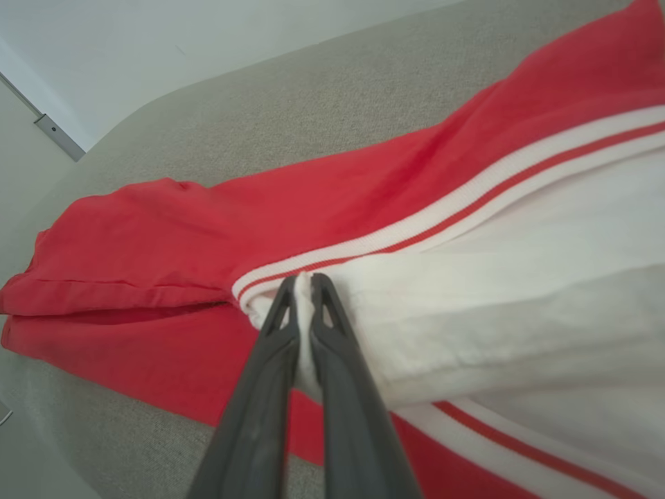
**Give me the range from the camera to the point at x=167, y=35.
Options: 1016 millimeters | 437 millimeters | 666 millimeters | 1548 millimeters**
666 millimeters

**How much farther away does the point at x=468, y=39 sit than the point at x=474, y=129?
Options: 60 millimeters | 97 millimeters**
60 millimeters

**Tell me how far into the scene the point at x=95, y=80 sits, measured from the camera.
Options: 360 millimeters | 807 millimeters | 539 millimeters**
807 millimeters

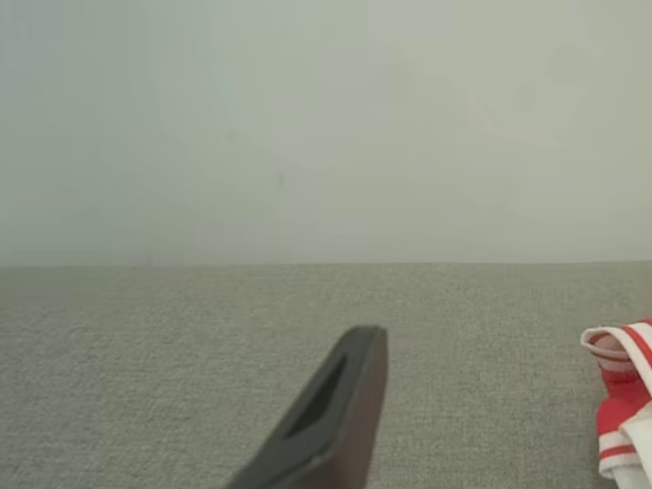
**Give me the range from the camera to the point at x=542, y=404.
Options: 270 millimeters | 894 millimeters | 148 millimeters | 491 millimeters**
270 millimeters

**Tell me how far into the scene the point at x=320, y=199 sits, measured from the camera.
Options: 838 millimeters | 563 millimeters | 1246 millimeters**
563 millimeters

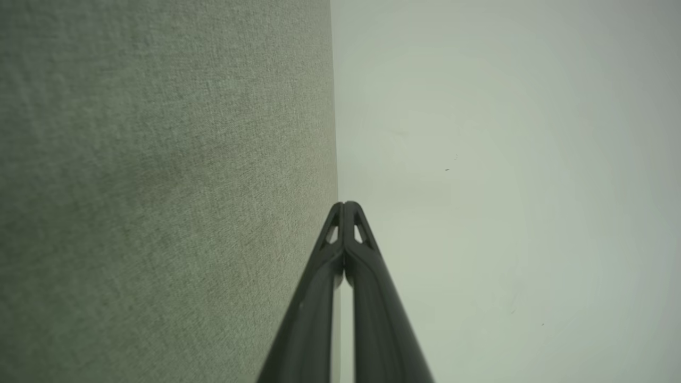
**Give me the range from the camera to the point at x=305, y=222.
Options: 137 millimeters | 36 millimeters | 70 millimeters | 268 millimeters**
268 millimeters

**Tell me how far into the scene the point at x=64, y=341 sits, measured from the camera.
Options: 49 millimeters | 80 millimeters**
80 millimeters

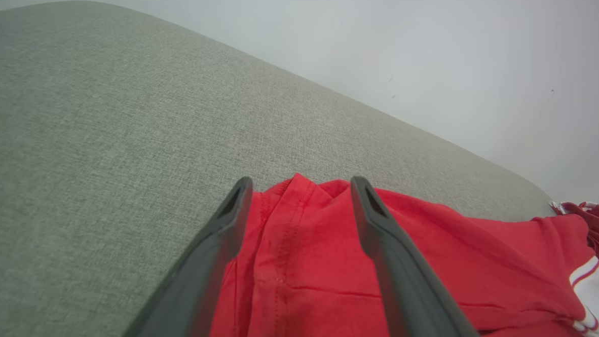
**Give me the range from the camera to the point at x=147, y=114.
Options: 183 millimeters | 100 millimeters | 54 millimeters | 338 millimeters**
183 millimeters

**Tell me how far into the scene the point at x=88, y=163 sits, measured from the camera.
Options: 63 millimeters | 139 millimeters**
139 millimeters

